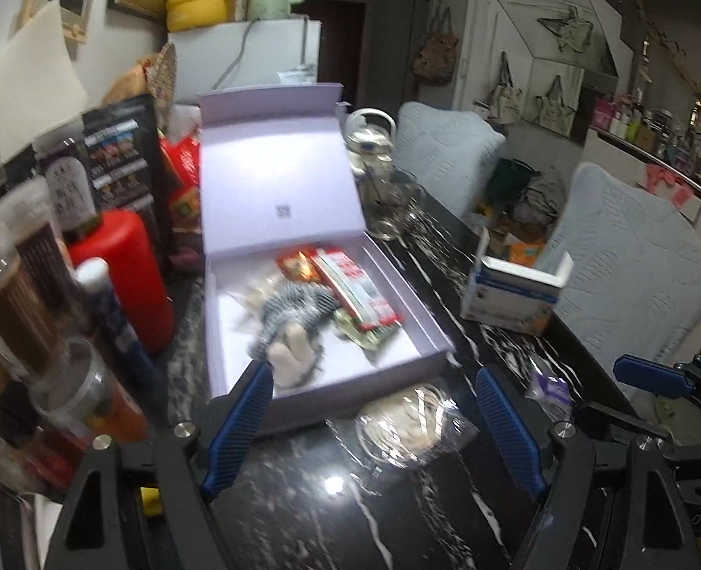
Checking: how far is the open lilac box at [352, 395] from my camera right now in cm?

27cm.

From the open lilac box at [352, 395], how far is the purple sachet at [551, 389] in cm?

20cm.

What distance is the black marble table at [372, 522] from the camera at in cm?

20cm.

